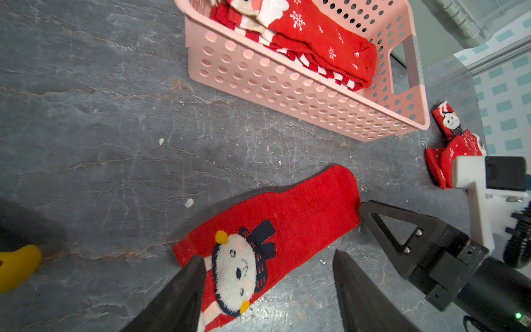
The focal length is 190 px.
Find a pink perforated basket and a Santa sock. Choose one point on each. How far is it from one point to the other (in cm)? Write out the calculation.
Pink perforated basket: pixel (231, 64), depth ≈ 16.3 cm
Santa sock: pixel (253, 243), depth ≈ 17.6 cm
Offset across the image ≈ 15.4 cm
Depth offset = 17.6 - 16.3 = 1.3 cm
Straight-line distance = √(offset across the image² + depth offset²) = √(15.4² + 1.3²) = 15.5 cm
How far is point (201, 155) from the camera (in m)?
0.186
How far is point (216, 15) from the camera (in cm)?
20.2
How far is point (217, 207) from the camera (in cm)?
18.2
